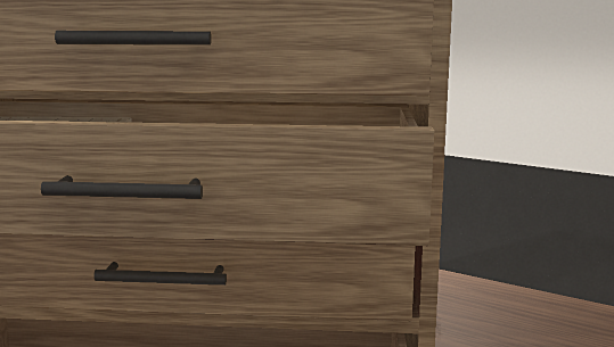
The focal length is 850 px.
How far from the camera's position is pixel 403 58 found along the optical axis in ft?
2.274

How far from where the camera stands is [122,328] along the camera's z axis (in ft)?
3.236

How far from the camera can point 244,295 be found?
81.8 centimetres

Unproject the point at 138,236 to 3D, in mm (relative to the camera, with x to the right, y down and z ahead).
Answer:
(-137, 51, 682)

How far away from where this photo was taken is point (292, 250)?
0.806m

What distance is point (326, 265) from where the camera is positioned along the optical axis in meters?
0.808

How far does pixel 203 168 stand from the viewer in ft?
2.191

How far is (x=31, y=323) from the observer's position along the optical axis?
0.991 m

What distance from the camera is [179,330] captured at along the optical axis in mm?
983

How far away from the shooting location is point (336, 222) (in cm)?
67.2
